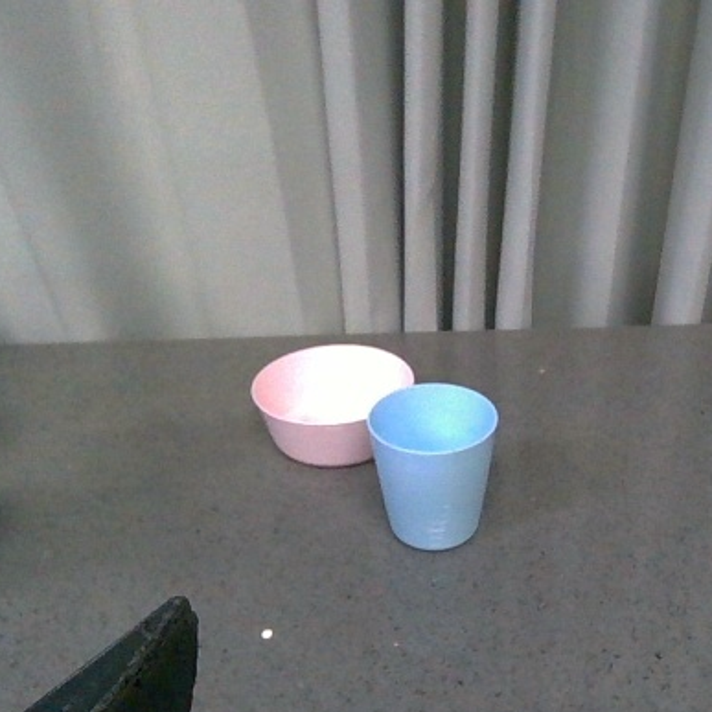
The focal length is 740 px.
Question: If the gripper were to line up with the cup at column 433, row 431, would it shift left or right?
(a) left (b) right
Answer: a

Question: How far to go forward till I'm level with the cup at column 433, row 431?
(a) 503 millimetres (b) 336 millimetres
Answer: b

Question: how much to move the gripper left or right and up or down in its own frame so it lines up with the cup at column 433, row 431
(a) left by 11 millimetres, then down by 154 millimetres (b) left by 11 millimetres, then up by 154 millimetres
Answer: a

